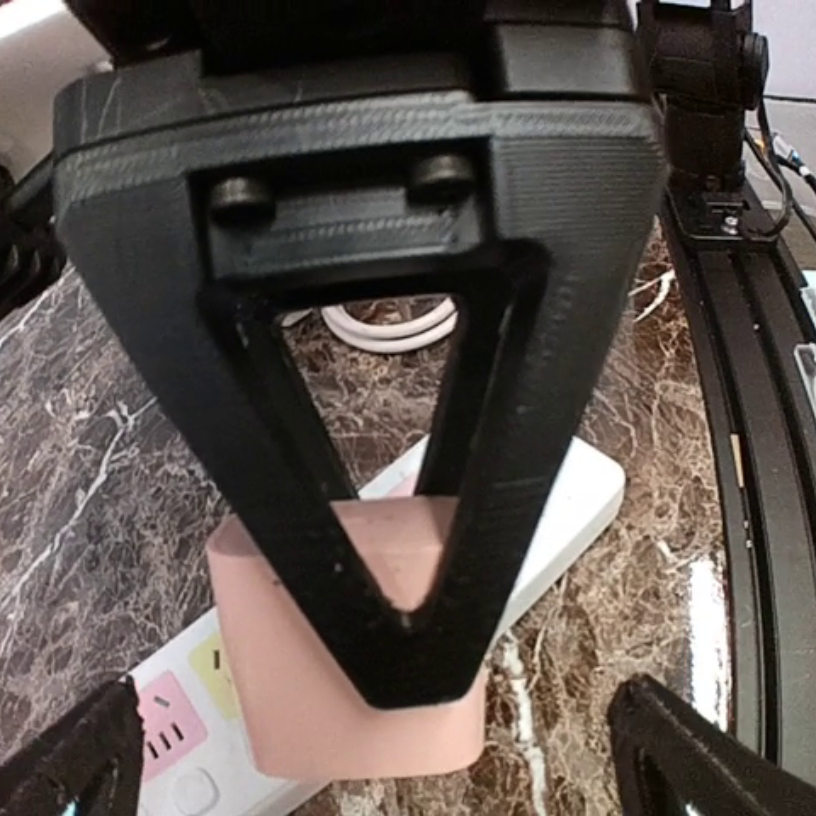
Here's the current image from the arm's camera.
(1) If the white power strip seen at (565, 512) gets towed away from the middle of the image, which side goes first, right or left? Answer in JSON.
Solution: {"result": "right"}
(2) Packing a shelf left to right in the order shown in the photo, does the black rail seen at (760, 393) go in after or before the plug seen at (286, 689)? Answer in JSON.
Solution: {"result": "after"}
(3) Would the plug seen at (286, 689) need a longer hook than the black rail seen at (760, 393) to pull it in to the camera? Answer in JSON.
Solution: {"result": "no"}
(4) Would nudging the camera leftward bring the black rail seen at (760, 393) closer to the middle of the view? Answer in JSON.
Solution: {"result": "no"}
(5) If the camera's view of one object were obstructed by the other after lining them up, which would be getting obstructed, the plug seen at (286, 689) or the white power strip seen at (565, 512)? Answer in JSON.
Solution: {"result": "the white power strip"}
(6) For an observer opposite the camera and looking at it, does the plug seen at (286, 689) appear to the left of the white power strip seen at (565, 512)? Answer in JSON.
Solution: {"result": "no"}
